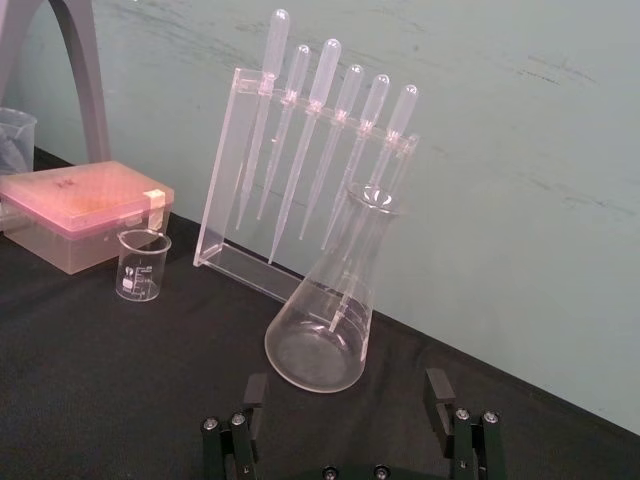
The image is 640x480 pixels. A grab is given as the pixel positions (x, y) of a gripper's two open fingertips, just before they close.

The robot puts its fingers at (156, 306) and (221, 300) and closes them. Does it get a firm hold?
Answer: No

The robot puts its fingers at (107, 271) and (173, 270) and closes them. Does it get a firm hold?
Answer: Yes

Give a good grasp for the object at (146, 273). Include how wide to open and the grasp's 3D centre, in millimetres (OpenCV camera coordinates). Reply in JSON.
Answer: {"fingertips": [[101, 266], [179, 273]], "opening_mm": 60, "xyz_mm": [-152, 20, 327]}

